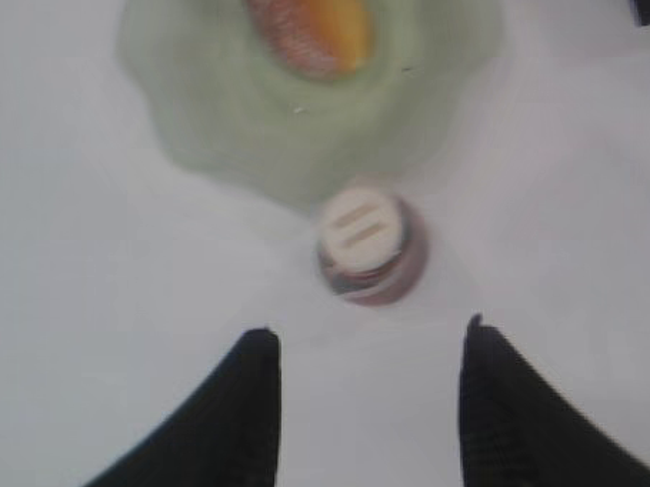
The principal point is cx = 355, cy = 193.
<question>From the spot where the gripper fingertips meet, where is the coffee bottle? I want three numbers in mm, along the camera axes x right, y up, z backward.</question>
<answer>3, 12, -142</answer>
